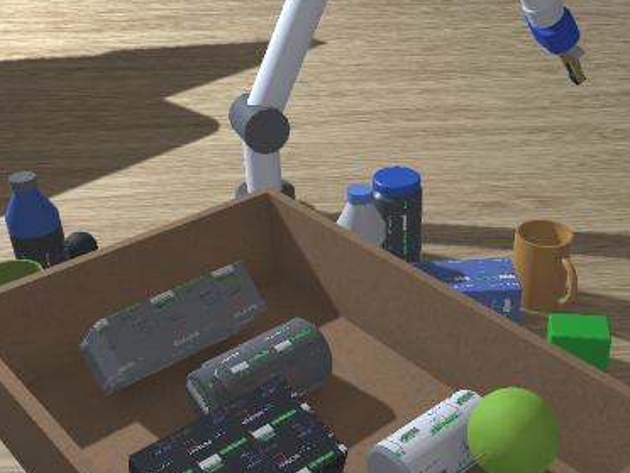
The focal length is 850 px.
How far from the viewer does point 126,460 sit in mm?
845

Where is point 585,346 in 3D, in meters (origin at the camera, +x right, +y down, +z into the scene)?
(0.293, 0.119, 0.897)

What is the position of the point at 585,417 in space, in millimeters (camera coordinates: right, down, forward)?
(249, 167, 760)

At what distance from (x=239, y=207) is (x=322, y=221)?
0.373 feet

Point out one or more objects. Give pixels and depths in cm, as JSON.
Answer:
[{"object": "jar", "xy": [400, 211], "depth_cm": 107.7}]

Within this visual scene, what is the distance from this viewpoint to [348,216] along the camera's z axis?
0.99m

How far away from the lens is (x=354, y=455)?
0.83 m

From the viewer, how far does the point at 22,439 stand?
2.613 feet

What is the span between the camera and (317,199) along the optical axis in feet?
4.31

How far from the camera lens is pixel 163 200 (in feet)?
4.36

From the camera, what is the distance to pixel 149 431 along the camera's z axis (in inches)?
34.61

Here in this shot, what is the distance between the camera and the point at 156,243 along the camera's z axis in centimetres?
99.9
